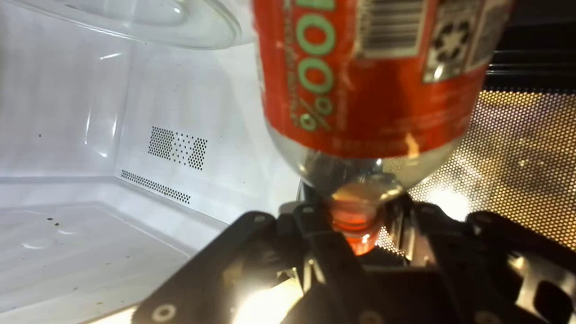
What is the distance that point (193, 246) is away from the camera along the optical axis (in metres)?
0.358

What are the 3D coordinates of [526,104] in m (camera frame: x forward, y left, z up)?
(0.241, -0.172, 0.043)

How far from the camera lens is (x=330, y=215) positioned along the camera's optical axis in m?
0.143

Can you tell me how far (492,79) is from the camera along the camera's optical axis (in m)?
0.244

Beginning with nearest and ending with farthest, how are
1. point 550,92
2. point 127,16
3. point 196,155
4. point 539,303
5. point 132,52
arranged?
1. point 539,303
2. point 550,92
3. point 127,16
4. point 196,155
5. point 132,52

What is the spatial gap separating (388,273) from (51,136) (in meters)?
0.464

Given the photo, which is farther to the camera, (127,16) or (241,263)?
(127,16)

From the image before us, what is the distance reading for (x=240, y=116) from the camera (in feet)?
1.222

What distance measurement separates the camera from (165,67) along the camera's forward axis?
438mm

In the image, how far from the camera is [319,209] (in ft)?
0.421

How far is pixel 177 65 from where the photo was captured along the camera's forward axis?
0.427 m

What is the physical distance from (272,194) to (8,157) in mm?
308

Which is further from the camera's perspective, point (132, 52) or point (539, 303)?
point (132, 52)

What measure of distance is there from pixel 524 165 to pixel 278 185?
0.695ft

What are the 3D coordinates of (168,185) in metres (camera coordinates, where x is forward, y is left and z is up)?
(0.424, 0.156, -0.029)

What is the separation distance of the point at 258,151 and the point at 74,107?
0.265 m

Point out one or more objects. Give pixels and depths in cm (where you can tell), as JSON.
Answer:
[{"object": "glass plate", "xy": [194, 24]}, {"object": "bottle", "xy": [369, 117], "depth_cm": 9.3}]

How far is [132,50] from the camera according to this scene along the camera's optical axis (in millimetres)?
448
